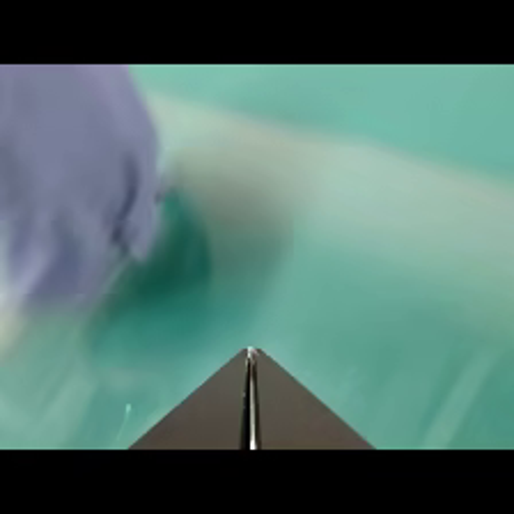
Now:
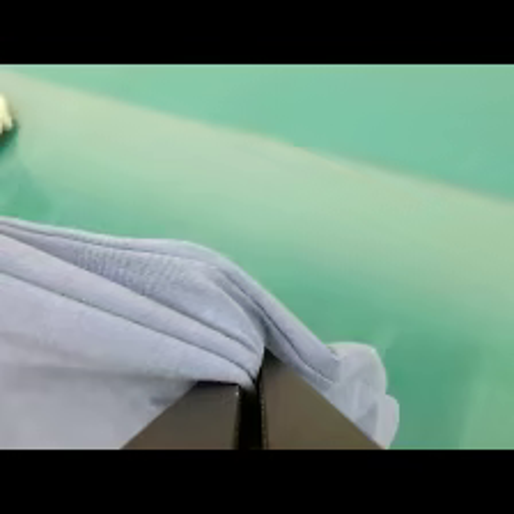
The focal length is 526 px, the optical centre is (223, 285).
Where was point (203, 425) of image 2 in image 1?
on the gripper
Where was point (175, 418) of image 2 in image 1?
on the gripper
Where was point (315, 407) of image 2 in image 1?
on the gripper
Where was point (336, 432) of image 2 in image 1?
on the gripper
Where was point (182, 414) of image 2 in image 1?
on the gripper
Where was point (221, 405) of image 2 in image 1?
on the gripper
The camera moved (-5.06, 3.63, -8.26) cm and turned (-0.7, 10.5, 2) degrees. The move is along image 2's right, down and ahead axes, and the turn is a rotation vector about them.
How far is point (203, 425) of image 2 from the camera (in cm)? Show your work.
Same point in image 1: it moves with the camera, so can't triangulate
Depth ≈ 11.2 cm
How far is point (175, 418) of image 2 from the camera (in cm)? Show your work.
Same point in image 1: it moves with the camera, so can't triangulate
Depth ≈ 11.6 cm
